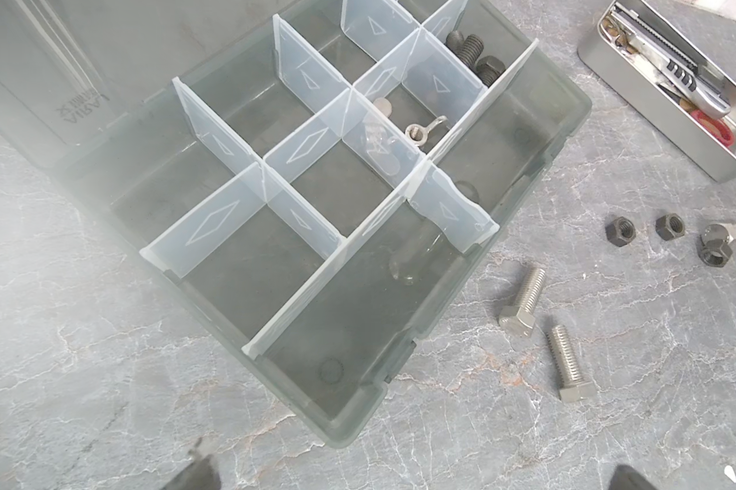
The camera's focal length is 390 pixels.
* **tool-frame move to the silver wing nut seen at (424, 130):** right 1cm, up 4cm and forward 24cm
